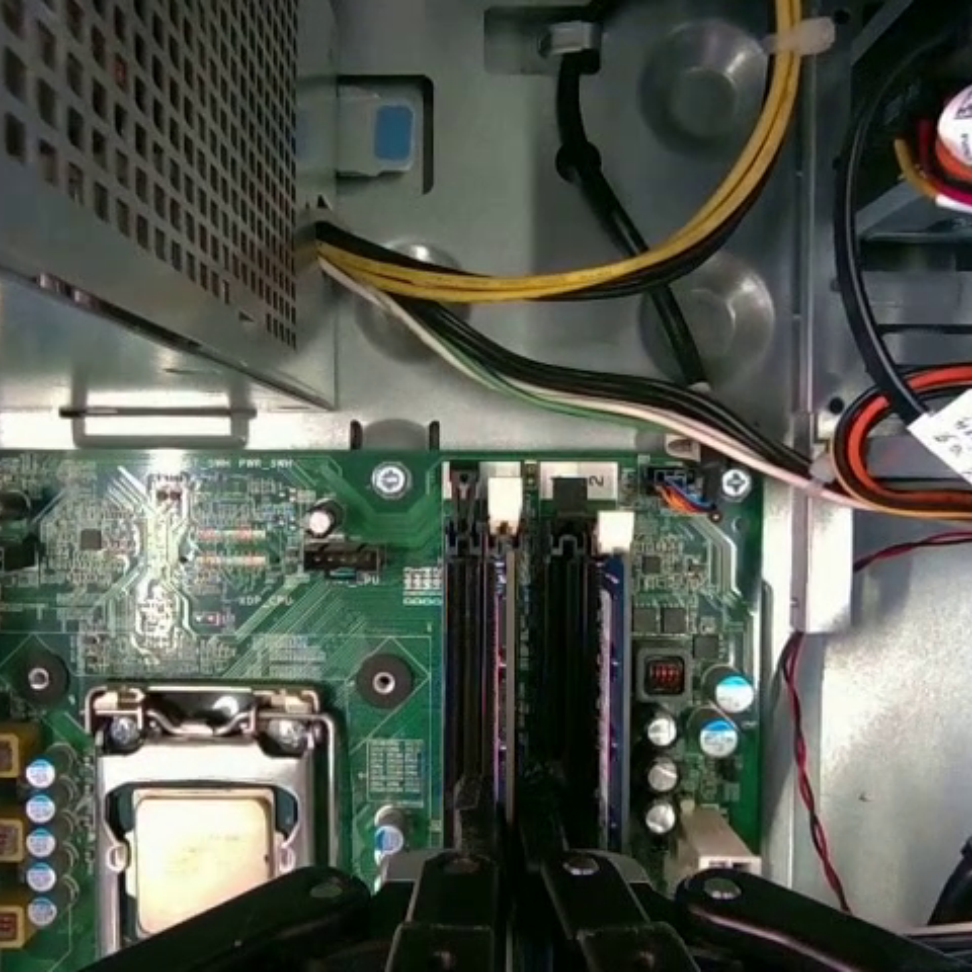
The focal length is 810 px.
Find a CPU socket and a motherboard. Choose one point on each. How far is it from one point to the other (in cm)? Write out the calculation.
CPU socket: at (217, 774), depth ~ 16.7 cm
Motherboard: at (126, 687), depth ~ 16.9 cm
Difference in the image plane ~ 2.7 cm
Depth difference = 16.9 - 16.7 = 0.2 cm
Total distance = sqrt(difference in the image plane**2 + depth difference**2) = sqrt(2.7**2 + 0.2**2) = 2.7 cm
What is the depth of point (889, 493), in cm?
14.9
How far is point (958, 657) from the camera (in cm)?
18.3
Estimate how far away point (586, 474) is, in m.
0.167
